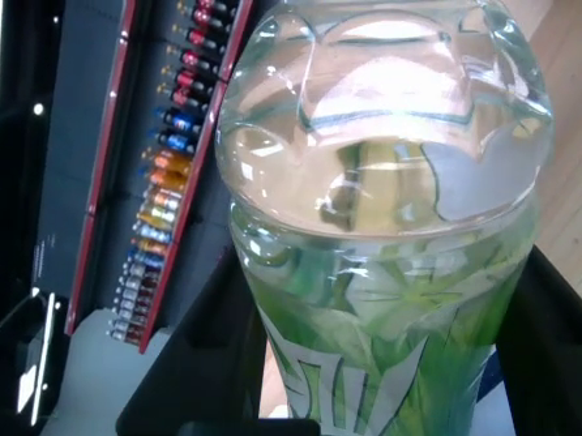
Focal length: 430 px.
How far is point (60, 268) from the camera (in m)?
2.150
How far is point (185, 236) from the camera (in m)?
2.028
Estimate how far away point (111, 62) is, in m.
1.712
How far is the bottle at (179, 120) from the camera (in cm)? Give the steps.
True size ≈ 18.8 cm
Edge pixels: (156, 110), (200, 130)
Apparent size = √((200 − 156)² + (130 − 110)²) = 48 px
Distance = focal length × true size ÷ apparent size = 430 × 18.8 ÷ 48 = 168.4 cm
